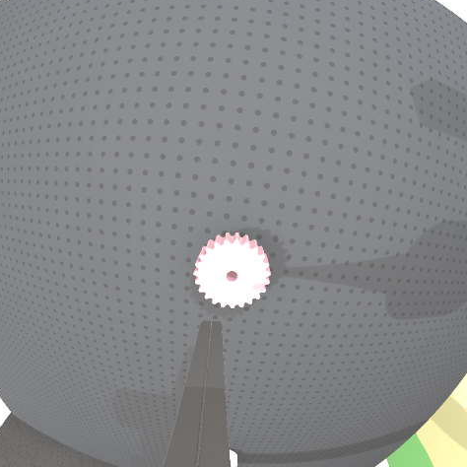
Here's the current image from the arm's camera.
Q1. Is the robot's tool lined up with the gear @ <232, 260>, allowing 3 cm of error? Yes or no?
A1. Yes.

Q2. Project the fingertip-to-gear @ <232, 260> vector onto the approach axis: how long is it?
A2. 4 cm.

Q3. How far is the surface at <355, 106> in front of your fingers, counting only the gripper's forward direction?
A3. 8 cm.

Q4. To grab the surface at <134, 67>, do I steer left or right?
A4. Left.

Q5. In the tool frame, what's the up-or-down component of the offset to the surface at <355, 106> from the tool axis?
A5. Up: 11 cm.

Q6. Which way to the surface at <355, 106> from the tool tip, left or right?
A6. Right.

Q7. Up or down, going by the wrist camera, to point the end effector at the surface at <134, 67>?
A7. Up.

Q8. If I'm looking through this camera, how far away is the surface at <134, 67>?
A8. 13 cm.

